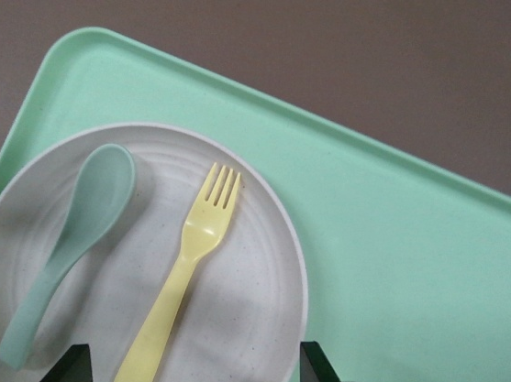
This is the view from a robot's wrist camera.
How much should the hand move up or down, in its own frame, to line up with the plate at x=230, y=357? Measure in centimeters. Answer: 2.9 cm down
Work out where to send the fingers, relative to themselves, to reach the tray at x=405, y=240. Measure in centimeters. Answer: 12.3 cm right, then 4.2 cm up, then 5.2 cm forward
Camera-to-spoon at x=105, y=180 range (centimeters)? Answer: 21.6 cm
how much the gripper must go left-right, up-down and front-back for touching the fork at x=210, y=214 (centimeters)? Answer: 0.6 cm right, then 5.7 cm up, then 5.7 cm forward
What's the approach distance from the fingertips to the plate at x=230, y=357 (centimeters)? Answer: 4.7 cm
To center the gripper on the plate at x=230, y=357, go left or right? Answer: Right
